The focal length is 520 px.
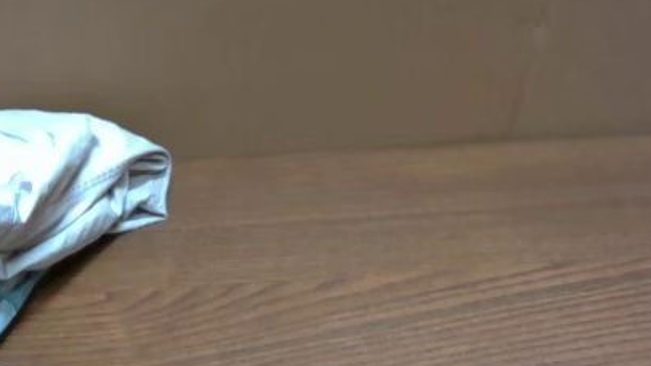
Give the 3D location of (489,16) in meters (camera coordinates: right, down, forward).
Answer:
(0.177, -0.181, 0.604)

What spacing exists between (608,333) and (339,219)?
22.8 cm

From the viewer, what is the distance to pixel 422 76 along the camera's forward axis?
2.038ft

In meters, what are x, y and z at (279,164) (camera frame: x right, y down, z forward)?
(-0.053, -0.021, 0.597)

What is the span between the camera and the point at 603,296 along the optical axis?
1.334 ft

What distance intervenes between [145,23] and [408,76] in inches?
11.60

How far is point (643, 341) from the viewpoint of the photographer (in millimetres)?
365

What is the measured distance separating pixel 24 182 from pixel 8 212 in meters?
0.042

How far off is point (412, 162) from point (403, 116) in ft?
0.206

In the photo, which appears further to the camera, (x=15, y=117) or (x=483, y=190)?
(x=483, y=190)

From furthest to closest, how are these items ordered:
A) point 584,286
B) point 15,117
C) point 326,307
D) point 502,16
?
1. point 502,16
2. point 15,117
3. point 584,286
4. point 326,307

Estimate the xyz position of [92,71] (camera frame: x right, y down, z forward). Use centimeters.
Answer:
(-24.6, -11.8, 53.3)

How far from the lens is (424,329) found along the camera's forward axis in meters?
0.363

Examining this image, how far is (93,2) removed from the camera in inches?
19.73

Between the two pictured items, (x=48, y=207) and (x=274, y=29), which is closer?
(x=48, y=207)

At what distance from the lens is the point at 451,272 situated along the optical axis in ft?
1.398

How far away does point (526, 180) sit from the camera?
585 mm

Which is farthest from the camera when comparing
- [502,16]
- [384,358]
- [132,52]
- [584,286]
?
[502,16]

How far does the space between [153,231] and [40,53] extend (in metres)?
0.231

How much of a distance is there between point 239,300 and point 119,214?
143mm

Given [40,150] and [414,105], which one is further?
[414,105]

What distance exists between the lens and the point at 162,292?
15.03 inches

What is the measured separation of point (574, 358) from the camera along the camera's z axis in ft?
1.133
